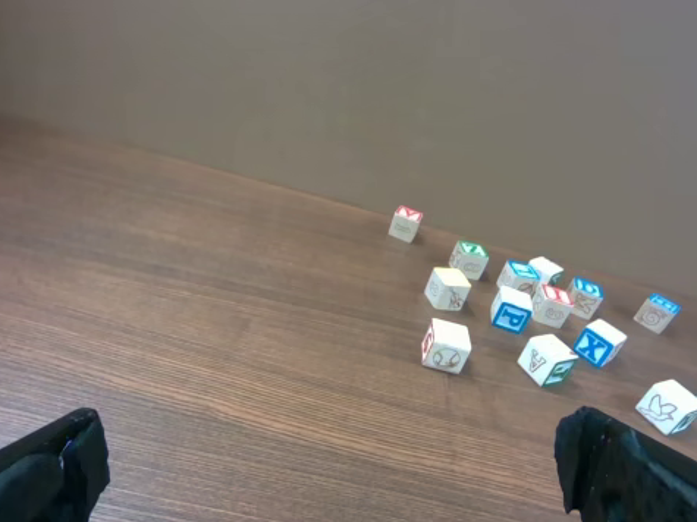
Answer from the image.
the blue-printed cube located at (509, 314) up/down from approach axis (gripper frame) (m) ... down: 0.169
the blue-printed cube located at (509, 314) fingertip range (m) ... 0.392
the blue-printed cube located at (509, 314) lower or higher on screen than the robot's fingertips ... higher
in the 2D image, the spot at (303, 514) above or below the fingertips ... below
